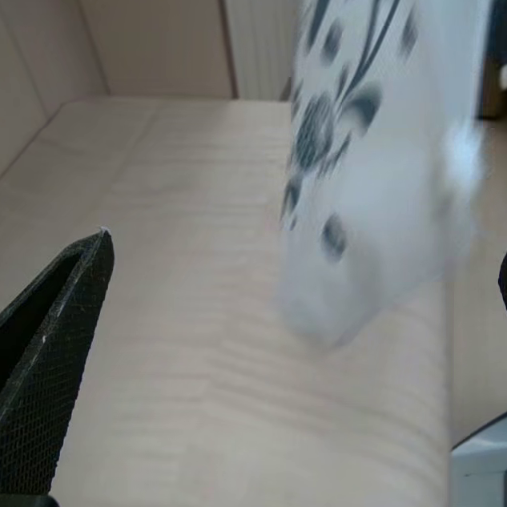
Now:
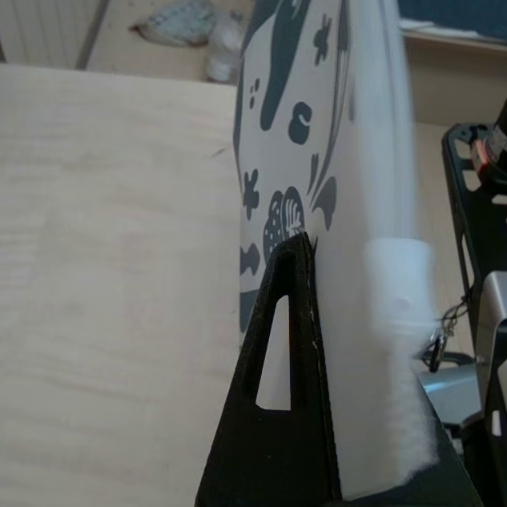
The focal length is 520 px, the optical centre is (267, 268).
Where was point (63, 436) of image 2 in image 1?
[278, 334]
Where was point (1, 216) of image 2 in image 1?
[238, 197]
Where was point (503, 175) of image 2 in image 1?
out of view
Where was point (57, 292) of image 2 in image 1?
[275, 246]
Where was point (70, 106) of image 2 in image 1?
[285, 126]
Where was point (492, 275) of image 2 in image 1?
out of view
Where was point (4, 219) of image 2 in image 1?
[240, 199]
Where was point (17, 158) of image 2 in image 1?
[248, 161]
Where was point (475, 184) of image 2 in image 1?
out of view
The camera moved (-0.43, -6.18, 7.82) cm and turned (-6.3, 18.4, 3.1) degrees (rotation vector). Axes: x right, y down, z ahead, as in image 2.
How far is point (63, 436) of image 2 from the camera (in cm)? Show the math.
Same point in image 1: (278, 334)
Lens distortion: small
With the camera's turn undone = (278, 334) rotated by (6.3, -18.4, -3.1) degrees = (109, 282)
Shift in y = 282 - 436 = -154 px
Pixels from centre = 282 - 268 = 14 px
Depth = (focal length × move down - pixels from centre × move ahead) / shift = (520 × (-6.18) - 14 × 7.82) / (-154) = (-3213.6 - 109.48) / (-154) = -3323.08 / (-154) = 21.6 cm
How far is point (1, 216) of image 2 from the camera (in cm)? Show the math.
Same point in image 1: (238, 197)
Lens distortion: small
With the camera's turn undone = (238, 197) rotated by (6.3, -18.4, -3.1) degrees = (52, 136)
Shift in y = 136 - 216 = -80 px
Pixels from centre = 136 - 268 = -132 px
Depth = (focal length × move down - pixels from centre × move ahead) / shift = (520 × (-6.18) - (-132) × 7.82) / (-80) = (-3213.6 - (-1032.24)) / (-80) = -2181.36 / (-80) = 27.3 cm
